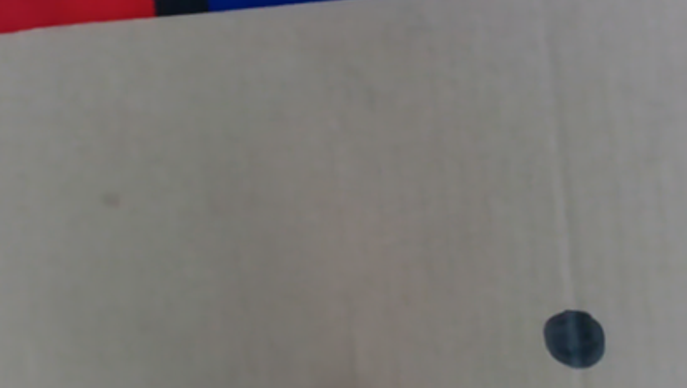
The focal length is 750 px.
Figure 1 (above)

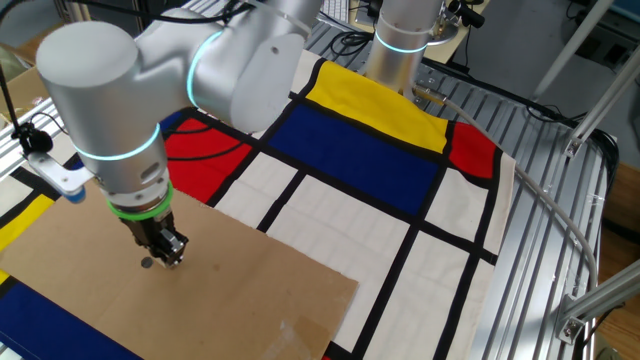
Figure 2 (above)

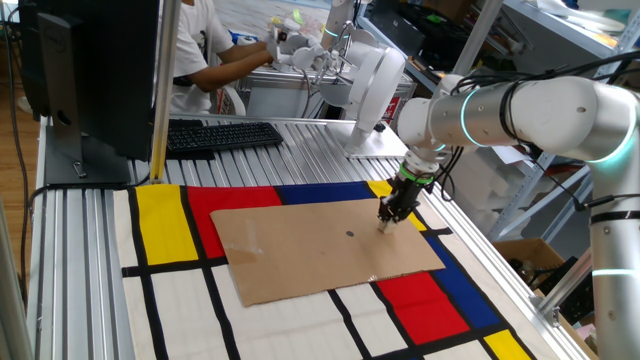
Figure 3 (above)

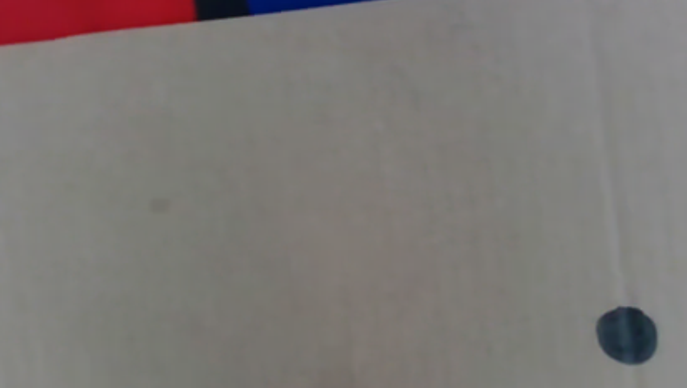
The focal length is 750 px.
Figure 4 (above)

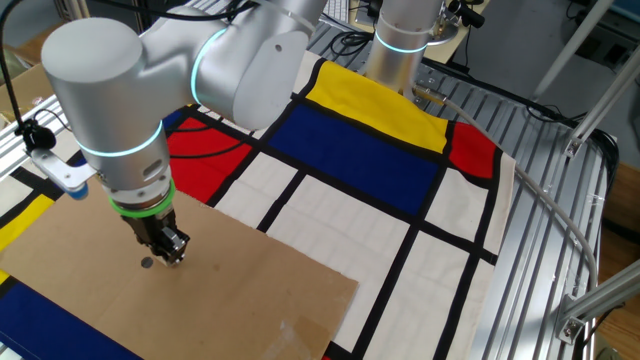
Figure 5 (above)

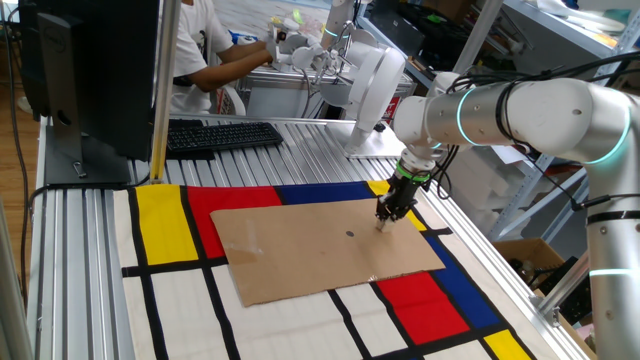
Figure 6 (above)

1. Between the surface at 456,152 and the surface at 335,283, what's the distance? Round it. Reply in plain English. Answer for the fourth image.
Best guess: 7 cm.
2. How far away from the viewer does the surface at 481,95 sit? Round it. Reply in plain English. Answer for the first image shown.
It's about 28 cm away.
